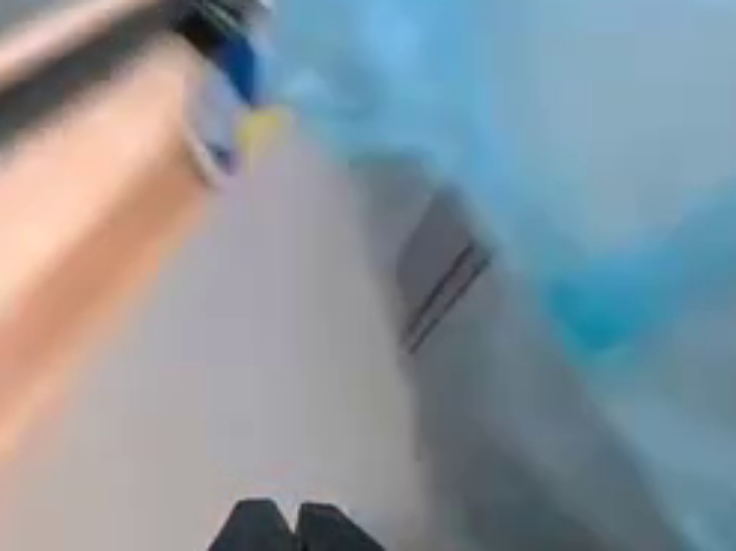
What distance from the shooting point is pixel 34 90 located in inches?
18.55

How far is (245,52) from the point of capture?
24.41 inches

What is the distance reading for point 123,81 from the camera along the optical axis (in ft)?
1.777

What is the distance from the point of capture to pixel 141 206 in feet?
1.571

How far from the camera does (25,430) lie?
0.334m

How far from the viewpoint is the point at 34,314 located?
1.233 feet

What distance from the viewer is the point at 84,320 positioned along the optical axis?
0.396m

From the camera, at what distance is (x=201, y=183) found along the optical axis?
53.4cm
